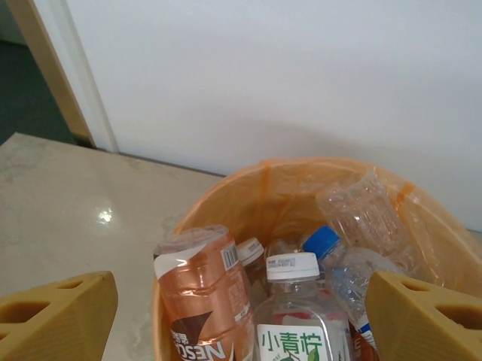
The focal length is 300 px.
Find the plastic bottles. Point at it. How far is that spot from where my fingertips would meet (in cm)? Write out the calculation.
Where the fingertips would meet: pixel (241, 285), depth ≈ 9.4 cm
Plastic bottles: pixel (205, 297), depth ≈ 18.3 cm
Forward = object depth − fingertip depth = 18.3 − 9.4 = 8.9 cm
Right of the fingertips ≈ -2.2 cm
Down from the fingertips ≈ 4.0 cm
Total distance = √(forward² + right² + down²) = √(8.9² + (-2.2)² + 4.0²) = 10.0 cm
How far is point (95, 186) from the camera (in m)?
0.637
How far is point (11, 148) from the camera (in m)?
0.695
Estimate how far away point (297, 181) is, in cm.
30.5
